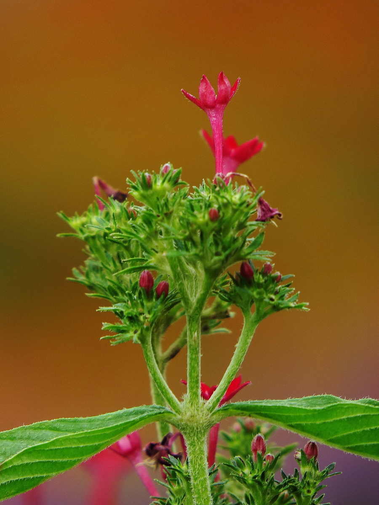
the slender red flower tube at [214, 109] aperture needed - 1.0 centimeters.
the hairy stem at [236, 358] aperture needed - 0.2 centimeters.
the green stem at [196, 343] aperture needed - 0.3 centimeters.
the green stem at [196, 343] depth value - 17.0 centimeters.
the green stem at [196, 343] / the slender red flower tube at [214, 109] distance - 5.8 centimeters.
